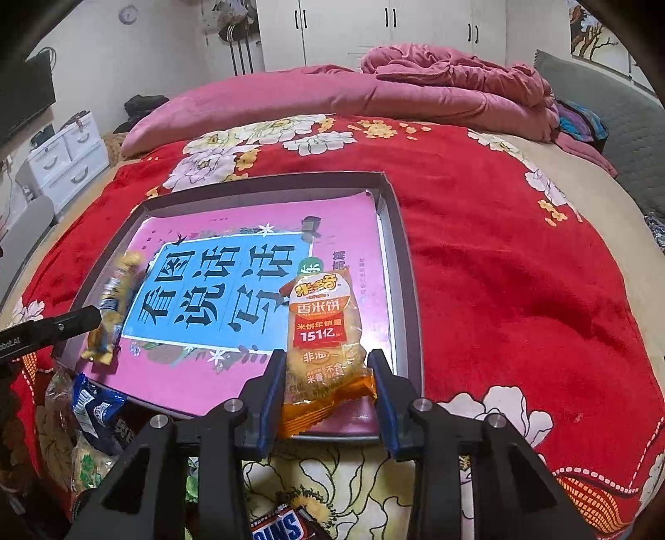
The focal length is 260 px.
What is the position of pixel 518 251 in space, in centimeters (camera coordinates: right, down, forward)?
(16.6, -3.5, 17.8)

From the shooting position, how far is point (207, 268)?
0.673ft

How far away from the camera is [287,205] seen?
24.9 centimetres

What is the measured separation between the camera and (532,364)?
13.1 cm

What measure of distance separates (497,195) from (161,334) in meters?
0.36

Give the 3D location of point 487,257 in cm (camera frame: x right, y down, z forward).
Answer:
(12.7, -2.7, 17.6)

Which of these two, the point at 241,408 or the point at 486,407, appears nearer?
the point at 241,408

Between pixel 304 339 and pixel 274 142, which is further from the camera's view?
pixel 274 142

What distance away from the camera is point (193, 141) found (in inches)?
17.15

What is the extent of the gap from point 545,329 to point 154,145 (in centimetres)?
89.7

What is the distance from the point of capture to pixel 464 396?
122 mm

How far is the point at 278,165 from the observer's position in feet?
0.98

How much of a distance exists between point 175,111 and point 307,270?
0.69 meters

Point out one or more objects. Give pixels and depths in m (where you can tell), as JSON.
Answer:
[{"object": "crumpled pink quilt", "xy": [449, 79]}, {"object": "orange rice cracker packet", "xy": [320, 332], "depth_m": 0.127}]

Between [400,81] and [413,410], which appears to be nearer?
[413,410]

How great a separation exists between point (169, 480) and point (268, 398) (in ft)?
0.15

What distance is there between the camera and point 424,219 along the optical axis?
219 mm

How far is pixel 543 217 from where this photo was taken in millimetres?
210
